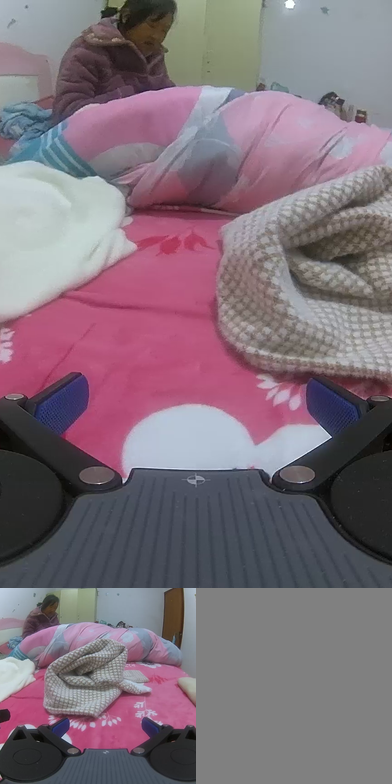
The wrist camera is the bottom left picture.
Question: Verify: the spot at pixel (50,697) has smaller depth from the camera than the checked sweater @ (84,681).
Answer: Yes.

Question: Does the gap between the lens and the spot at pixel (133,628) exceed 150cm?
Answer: No.

